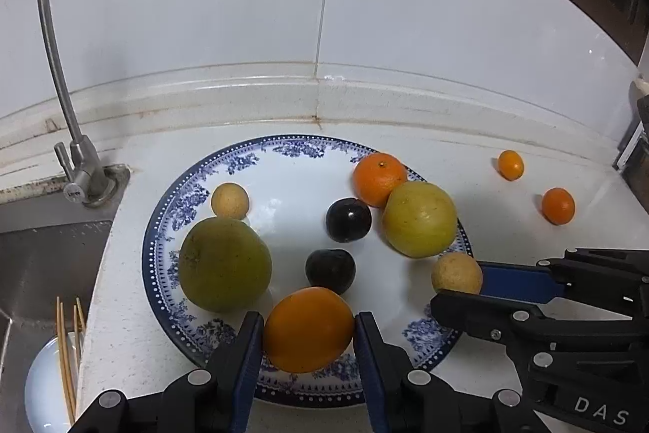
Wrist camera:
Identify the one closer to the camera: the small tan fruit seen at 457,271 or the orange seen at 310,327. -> The orange.
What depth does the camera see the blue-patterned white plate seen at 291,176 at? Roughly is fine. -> 240 millimeters.
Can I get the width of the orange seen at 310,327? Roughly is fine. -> 36 millimeters.
